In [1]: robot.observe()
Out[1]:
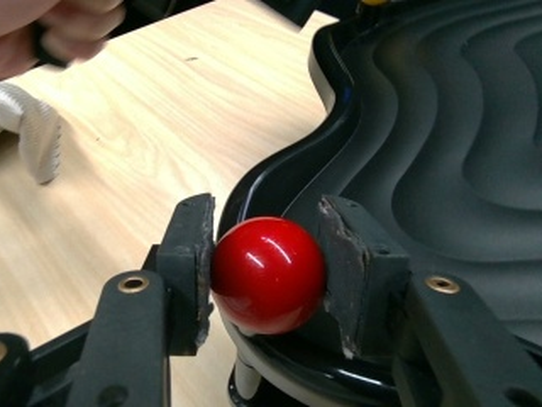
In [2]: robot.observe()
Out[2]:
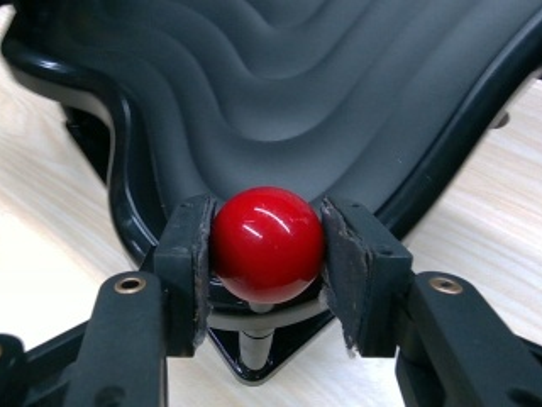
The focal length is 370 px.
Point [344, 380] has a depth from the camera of 210mm.
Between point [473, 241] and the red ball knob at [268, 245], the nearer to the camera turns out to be the red ball knob at [268, 245].
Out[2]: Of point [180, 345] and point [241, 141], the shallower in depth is point [180, 345].
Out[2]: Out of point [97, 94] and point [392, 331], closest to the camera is point [392, 331].
